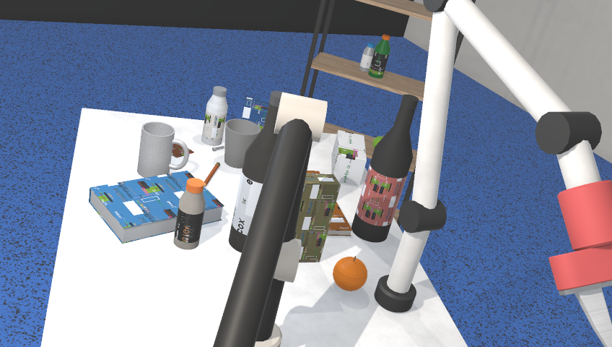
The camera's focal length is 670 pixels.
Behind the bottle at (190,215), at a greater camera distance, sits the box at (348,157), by 0.35 metres.
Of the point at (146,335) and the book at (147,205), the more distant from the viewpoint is the book at (147,205).
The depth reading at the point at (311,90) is 2.84 metres.
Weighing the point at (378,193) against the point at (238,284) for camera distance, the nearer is the point at (238,284).
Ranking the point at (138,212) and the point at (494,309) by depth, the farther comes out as the point at (494,309).
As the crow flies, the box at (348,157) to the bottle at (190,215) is 0.47 metres.
